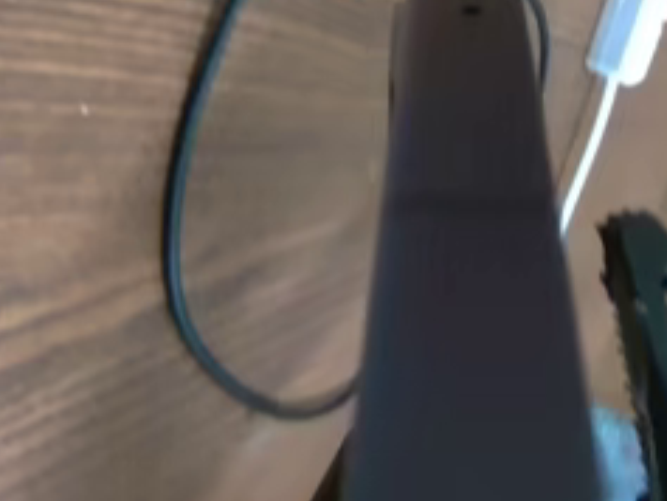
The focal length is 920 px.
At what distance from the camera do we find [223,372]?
0.34m

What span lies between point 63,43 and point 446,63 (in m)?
0.14

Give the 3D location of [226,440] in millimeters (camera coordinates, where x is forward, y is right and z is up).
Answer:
(365, -39, -71)

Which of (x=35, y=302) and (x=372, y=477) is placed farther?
(x=35, y=302)

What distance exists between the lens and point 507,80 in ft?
0.33

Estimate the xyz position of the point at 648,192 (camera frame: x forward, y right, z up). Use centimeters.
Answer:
(84.1, 30.0, 5.4)

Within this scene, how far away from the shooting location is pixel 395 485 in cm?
6.4

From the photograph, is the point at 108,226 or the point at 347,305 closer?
the point at 108,226

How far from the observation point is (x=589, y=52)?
52.8cm

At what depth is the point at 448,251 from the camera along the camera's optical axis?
0.08 m

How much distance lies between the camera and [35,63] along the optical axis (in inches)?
8.53

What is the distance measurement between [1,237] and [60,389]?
6.0 centimetres

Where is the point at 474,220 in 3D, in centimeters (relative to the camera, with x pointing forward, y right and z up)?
(8.3, 1.3, 0.3)

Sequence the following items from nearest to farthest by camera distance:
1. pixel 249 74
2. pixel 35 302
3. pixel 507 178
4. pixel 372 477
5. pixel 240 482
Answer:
pixel 372 477 < pixel 507 178 < pixel 35 302 < pixel 249 74 < pixel 240 482

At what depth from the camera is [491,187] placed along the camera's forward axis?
0.09 meters

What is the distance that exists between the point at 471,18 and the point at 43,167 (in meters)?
0.15

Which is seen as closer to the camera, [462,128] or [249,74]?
[462,128]

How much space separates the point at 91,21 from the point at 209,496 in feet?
0.69

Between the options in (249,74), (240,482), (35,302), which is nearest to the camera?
(35,302)

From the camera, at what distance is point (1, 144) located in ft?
0.72

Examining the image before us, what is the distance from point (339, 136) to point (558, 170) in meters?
0.28

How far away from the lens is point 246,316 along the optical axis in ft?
1.11
